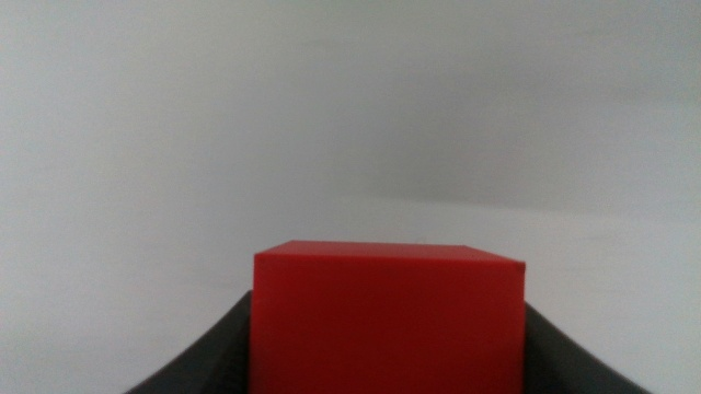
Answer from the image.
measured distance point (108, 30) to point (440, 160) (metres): 0.163
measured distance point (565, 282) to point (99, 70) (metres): 0.225
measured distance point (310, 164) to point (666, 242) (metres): 0.153
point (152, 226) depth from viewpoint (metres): 0.216
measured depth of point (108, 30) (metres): 0.229
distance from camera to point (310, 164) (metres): 0.217
